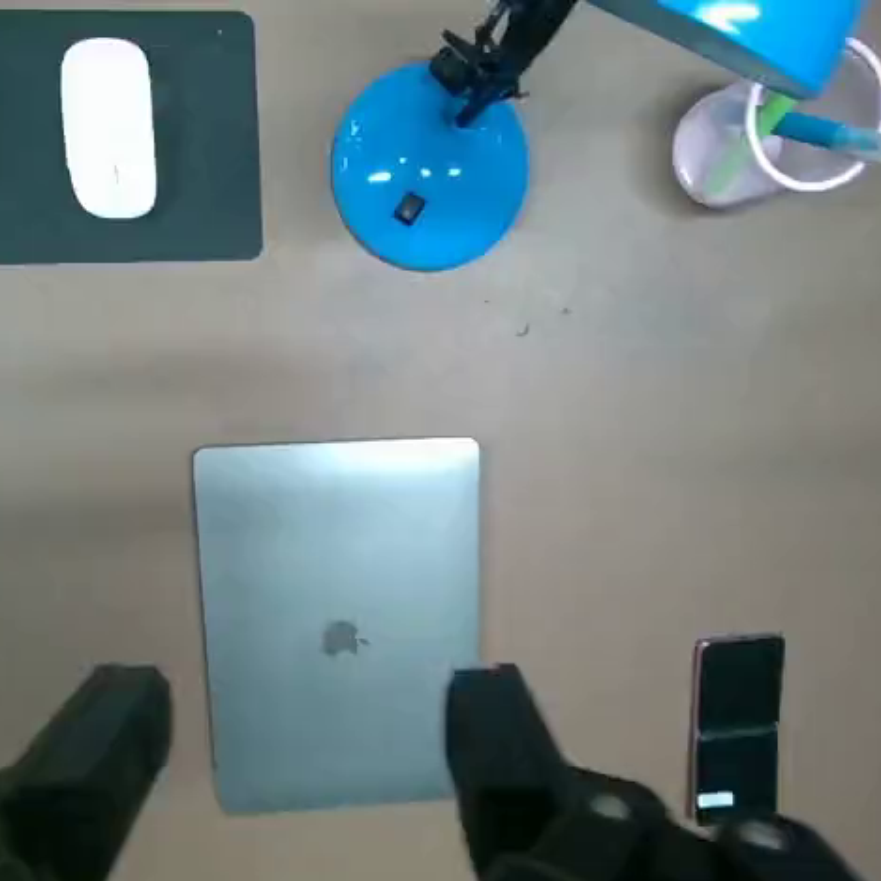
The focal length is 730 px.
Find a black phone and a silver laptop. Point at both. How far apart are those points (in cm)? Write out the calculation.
Black phone: pixel (739, 667), depth ≈ 59.9 cm
Silver laptop: pixel (339, 545), depth ≈ 55.7 cm
Offset across the image ≈ 34.8 cm
Depth offset = 59.9 - 55.7 = 4.2 cm
Straight-line distance = sqrt(offset across the image^2 + depth offset^2) = sqrt(34.8^2 + 4.2^2) = 35.1 cm
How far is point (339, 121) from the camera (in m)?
0.504
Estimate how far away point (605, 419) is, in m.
0.556
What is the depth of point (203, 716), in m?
0.576
